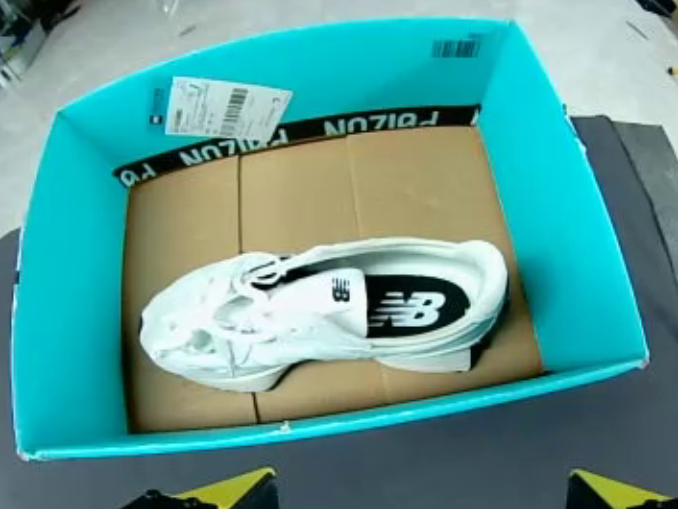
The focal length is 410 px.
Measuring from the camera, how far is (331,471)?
30.2 centimetres

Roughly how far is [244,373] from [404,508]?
0.172 metres

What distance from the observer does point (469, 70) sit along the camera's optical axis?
32.8cm

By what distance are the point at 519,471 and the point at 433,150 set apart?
320mm

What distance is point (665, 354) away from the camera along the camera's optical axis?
30.1cm

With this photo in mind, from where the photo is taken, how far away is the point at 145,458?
0.322m

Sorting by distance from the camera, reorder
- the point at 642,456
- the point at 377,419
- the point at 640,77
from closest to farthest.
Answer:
the point at 377,419 < the point at 642,456 < the point at 640,77

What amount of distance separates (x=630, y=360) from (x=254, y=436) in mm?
203

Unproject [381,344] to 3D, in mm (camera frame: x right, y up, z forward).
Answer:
(27, -57, 251)

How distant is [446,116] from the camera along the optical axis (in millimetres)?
392

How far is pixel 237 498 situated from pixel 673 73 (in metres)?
2.451

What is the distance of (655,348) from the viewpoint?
0.305 metres

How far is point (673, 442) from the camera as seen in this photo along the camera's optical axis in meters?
0.265

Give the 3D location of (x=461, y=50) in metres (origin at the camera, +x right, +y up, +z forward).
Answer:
(0.093, 0.179, 0.305)

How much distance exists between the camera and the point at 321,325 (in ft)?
0.847

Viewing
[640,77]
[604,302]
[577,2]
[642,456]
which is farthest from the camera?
[577,2]

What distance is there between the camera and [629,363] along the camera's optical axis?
16.6 centimetres

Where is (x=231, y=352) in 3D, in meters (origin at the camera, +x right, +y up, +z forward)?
(-0.079, -0.066, 0.277)

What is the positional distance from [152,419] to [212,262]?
0.517 ft

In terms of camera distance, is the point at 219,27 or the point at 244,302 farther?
the point at 219,27

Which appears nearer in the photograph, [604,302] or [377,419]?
[377,419]

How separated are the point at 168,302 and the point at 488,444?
29.1 cm
